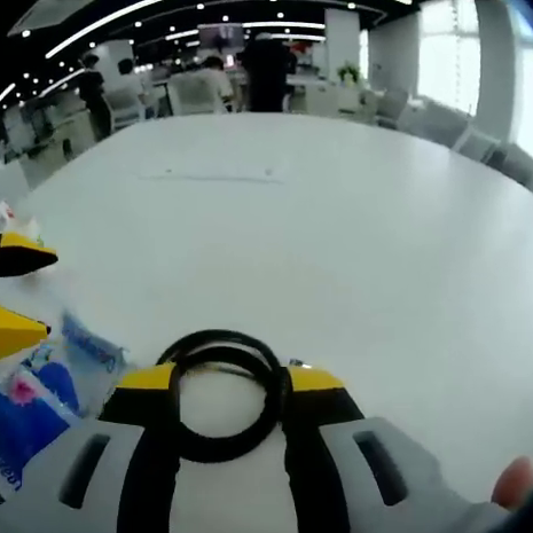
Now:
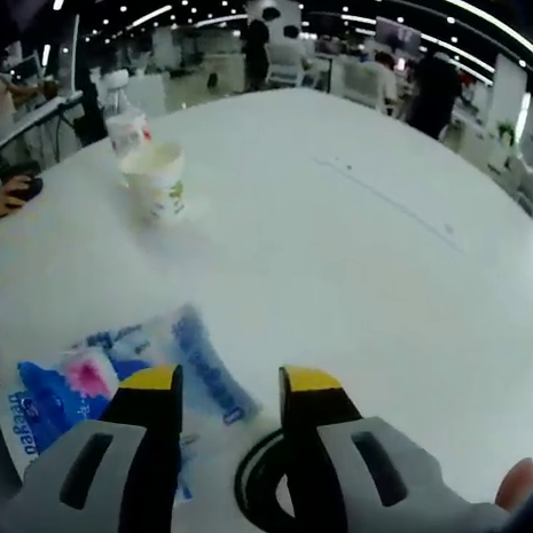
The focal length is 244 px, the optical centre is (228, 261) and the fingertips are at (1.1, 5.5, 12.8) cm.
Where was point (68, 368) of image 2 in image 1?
[8, 388]
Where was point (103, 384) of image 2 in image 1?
[40, 399]
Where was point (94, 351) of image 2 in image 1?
[24, 375]
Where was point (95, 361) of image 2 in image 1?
[26, 380]
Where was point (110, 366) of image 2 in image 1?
[38, 382]
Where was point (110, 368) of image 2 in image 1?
[39, 384]
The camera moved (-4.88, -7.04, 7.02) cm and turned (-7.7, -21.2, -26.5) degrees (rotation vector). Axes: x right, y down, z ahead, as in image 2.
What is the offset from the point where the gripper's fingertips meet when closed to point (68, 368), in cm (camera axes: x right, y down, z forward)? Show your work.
Match in image 1: (8, 388)
Lens distortion: too large to triangulate
Depth ~ 14.4 cm
Right of the camera ~ -12.3 cm
Down from the camera ~ 8.2 cm
Offset = (right, down, depth) - fingertips = (-12.3, 8.2, 14.4) - (1.1, 5.5, 12.8) = (-13.4, 2.7, 1.6) cm
If I closed now, would that point be between the fingertips? no
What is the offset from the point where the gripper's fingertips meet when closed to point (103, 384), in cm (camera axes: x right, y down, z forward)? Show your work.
Match in image 1: (40, 399)
Lens distortion: too large to triangulate
Depth ~ 14.8 cm
Right of the camera ~ -9.3 cm
Down from the camera ~ 9.2 cm
Offset = (right, down, depth) - fingertips = (-9.3, 9.2, 14.8) - (1.1, 5.5, 12.8) = (-10.4, 3.7, 2.0) cm
If I closed now, would that point be between the fingertips? no
